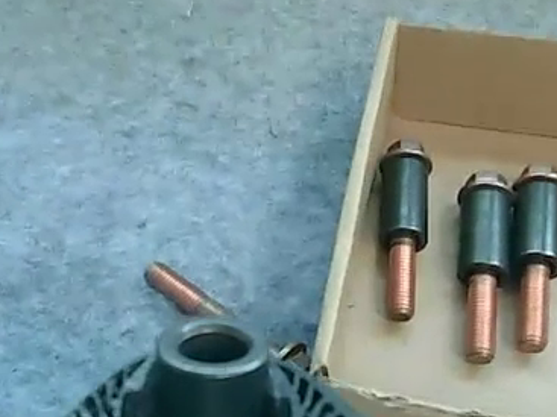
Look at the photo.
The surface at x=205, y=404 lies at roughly 0.112 m from the camera.
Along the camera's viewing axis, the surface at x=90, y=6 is 0.367 m out.
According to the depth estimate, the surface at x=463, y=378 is 0.232 m from the camera.
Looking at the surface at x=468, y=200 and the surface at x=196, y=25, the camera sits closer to the surface at x=468, y=200.
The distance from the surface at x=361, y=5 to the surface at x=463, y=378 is 0.209 m.
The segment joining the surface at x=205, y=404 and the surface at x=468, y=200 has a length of 0.173 m.
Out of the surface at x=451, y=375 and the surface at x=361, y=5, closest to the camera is the surface at x=451, y=375.
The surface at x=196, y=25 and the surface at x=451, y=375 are 0.219 m apart.
